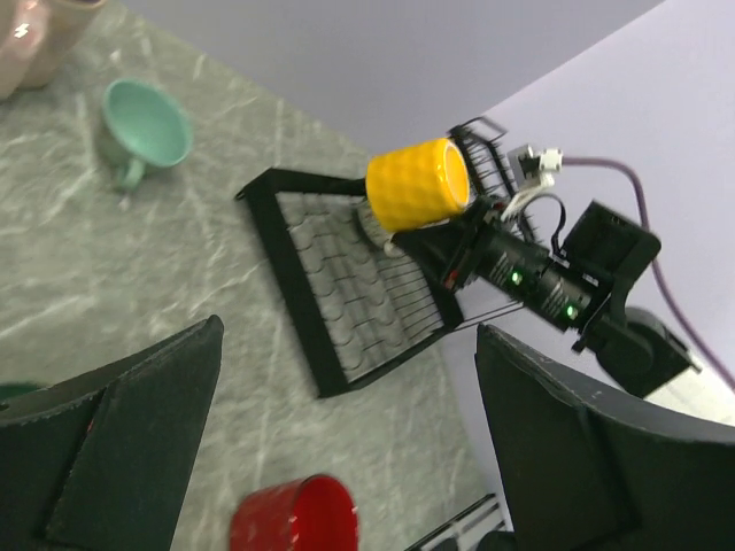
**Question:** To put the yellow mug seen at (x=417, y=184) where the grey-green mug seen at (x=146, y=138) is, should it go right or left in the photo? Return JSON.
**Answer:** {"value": "left"}

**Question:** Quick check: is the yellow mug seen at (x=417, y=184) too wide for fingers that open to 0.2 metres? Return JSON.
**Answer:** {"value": false}

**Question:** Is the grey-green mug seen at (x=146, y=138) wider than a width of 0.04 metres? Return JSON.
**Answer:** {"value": true}

